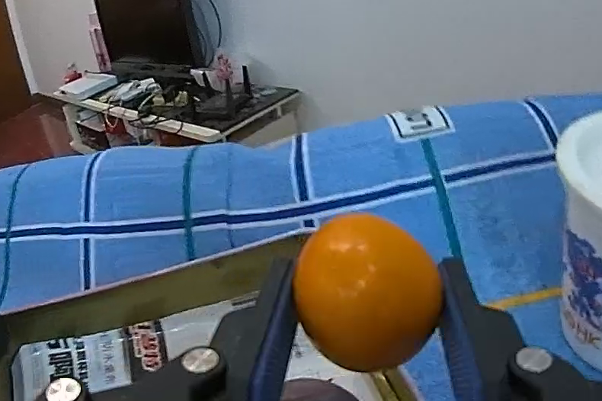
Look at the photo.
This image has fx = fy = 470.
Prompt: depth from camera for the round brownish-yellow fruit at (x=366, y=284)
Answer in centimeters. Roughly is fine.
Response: Around 10 centimeters.

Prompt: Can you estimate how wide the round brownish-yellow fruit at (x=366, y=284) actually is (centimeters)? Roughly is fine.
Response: Around 4 centimeters, I'd say.

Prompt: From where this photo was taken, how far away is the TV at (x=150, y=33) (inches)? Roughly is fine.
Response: I'd say 69 inches.

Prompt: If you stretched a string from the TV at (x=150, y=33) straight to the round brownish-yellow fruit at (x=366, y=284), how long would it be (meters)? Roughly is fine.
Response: Best guess: 1.95 meters.

